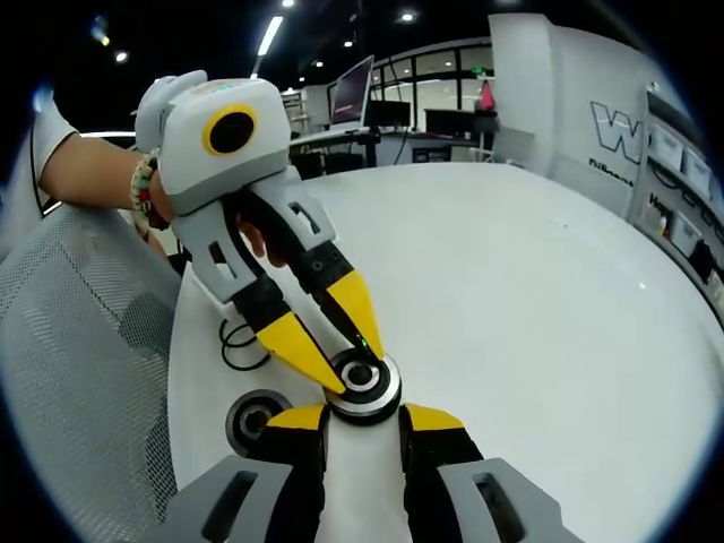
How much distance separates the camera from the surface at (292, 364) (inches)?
Roughly 4.1 in.

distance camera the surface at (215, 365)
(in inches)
The depth is 5.6 in.

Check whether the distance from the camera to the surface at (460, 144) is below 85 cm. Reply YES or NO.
NO

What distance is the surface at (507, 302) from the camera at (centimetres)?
18.1 cm, roughly.

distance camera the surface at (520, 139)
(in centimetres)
I'd estimate 151.1 cm.

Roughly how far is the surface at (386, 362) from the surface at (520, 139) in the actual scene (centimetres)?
About 240.9 cm.

